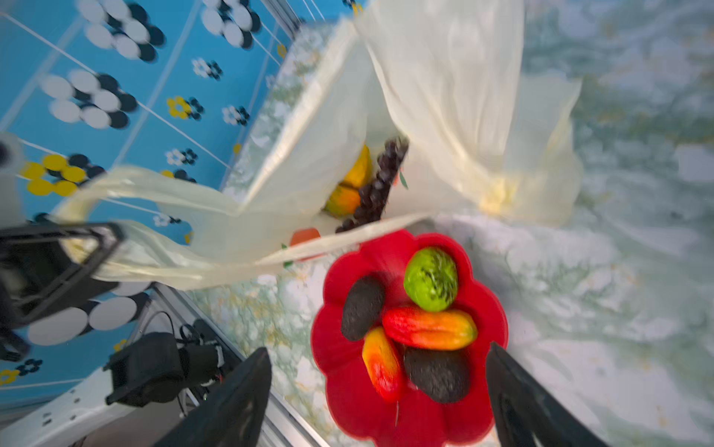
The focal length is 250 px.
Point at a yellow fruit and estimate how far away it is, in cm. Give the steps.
Location: (343, 202)
Edges: (335, 216), (352, 188)
Size in pixels = √((352 − 335)² + (216 − 188)²) = 33 px
Physical size ≈ 5.4 cm
Distance = focal length × physical size / size in pixels = 250 × 5.4 / 33 = 40.9 cm
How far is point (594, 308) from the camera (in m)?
0.28
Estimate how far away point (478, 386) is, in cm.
27.4
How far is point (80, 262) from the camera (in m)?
0.18
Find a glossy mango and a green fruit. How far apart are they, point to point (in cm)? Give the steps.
Glossy mango: pixel (442, 331), depth ≈ 29.4 cm
Green fruit: pixel (430, 275), depth ≈ 28.7 cm
Gap in the image plane ≈ 6.5 cm
Depth gap = 29.4 − 28.7 = 0.7 cm
Total distance = √(gap in the image plane² + depth gap²) = √(6.5² + 0.7²) = 6.5 cm
